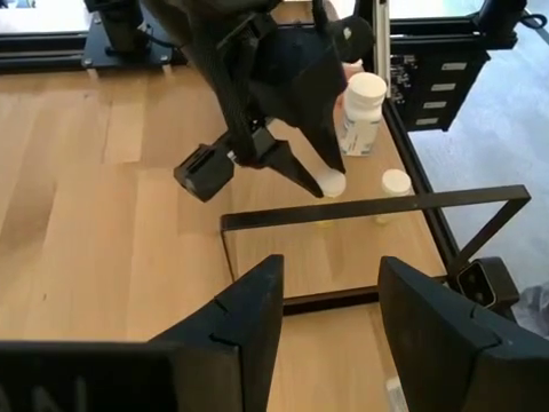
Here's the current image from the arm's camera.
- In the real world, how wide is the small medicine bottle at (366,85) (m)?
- 0.039 m
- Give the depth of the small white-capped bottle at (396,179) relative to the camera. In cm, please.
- 34.1 cm
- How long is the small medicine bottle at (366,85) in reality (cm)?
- 9.0 cm
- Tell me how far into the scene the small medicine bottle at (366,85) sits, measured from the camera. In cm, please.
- 37.1 cm
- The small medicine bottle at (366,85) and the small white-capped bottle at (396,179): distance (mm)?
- 103 mm
